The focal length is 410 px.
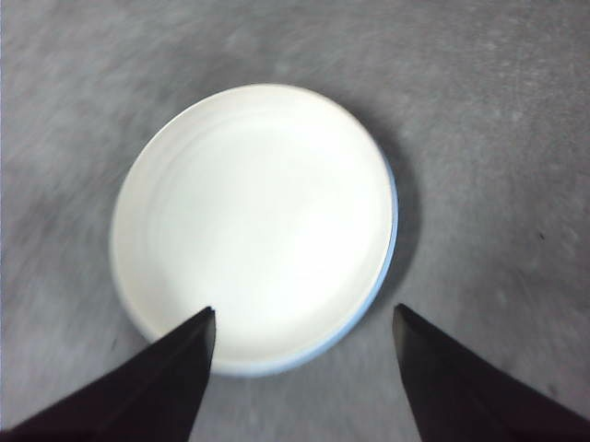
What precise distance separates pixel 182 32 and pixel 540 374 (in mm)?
402

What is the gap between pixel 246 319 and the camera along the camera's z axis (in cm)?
28.3

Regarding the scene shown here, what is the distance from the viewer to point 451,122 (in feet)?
0.926

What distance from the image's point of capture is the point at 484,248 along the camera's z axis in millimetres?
251

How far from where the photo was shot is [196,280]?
30.8cm

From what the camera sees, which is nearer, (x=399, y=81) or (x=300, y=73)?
(x=399, y=81)

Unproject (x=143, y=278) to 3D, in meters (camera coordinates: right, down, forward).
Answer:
(-0.117, 0.043, 0.307)

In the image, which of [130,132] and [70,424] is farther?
[130,132]

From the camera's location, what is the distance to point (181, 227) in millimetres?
328

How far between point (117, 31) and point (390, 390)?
0.434 m

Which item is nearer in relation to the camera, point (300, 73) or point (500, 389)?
point (500, 389)

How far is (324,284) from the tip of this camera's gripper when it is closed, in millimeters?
150

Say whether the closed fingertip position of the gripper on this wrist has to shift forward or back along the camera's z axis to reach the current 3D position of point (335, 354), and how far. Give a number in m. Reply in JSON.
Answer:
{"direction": "forward", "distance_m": 0.142}

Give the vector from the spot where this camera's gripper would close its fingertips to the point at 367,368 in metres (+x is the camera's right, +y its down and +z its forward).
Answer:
(0.039, 0.062, 0.132)

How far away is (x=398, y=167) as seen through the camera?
287 millimetres

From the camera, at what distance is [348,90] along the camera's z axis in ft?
1.049

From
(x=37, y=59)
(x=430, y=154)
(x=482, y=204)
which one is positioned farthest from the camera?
(x=37, y=59)

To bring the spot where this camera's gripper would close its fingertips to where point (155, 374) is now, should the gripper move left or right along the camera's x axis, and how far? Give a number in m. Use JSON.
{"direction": "left", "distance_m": 0.030}

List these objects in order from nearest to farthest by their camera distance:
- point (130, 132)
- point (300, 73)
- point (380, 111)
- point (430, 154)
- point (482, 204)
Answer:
point (482, 204), point (430, 154), point (380, 111), point (300, 73), point (130, 132)

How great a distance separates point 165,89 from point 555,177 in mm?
326

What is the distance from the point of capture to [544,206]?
0.807ft

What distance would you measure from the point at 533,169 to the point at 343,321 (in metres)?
0.148

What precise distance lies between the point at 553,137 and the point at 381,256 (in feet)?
0.424

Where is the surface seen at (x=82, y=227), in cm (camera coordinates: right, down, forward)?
(-19.8, 0.7, 37.6)

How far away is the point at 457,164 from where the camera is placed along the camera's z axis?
0.272 metres

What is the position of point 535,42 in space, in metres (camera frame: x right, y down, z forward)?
(0.155, -0.118, 0.278)

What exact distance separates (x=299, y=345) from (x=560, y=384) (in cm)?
14.2
